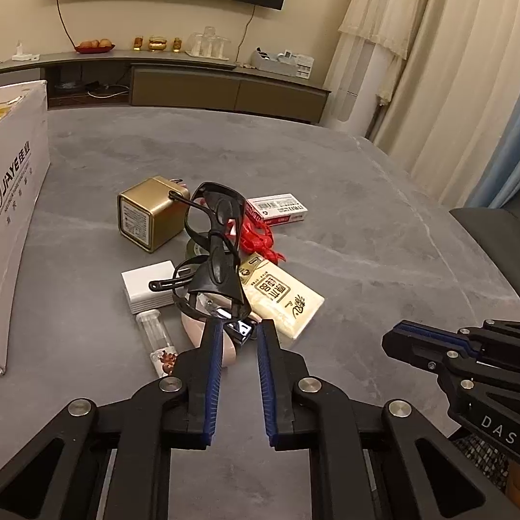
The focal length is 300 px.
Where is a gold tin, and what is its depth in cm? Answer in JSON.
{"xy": [147, 217], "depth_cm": 23.8}
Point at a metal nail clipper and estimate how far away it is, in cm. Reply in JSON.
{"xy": [242, 330], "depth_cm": 19.8}
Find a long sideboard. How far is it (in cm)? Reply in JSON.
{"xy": [230, 89], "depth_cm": 135.4}
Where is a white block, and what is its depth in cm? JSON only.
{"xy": [138, 282], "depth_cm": 20.8}
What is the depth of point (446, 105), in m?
1.236
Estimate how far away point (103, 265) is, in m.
0.228
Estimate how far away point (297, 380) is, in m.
0.079
